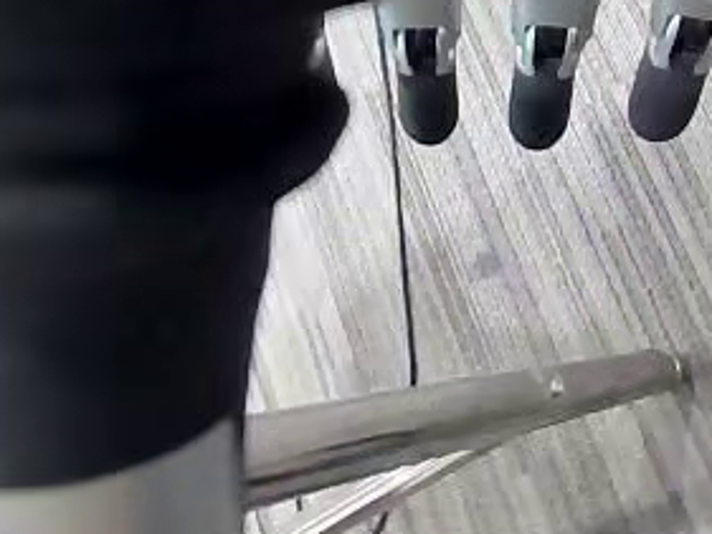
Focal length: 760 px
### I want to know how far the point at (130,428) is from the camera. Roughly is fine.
76 mm or so.

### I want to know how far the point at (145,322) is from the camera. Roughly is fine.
68 mm or so.

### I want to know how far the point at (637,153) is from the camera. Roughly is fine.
605 mm or so.

